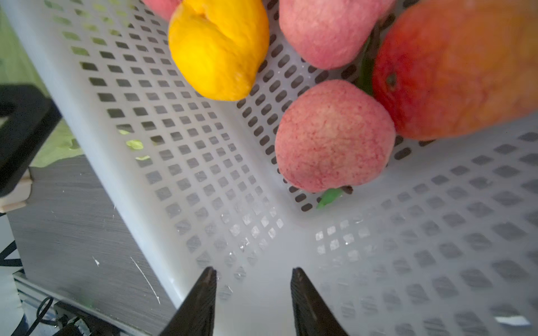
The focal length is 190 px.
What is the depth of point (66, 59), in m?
0.103
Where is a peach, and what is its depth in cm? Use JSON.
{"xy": [335, 134], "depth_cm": 10.2}
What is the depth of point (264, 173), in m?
0.176
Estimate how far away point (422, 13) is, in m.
0.090
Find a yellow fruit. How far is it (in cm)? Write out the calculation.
Pixel: (217, 30)
Endpoints: (170, 50), (267, 50)
Span in the image = 267 - 170 = 97 px
True span: about 6.2 cm
Depth = focal length * true span / span in the image = 190 * 6.2 / 97 = 12.1 cm
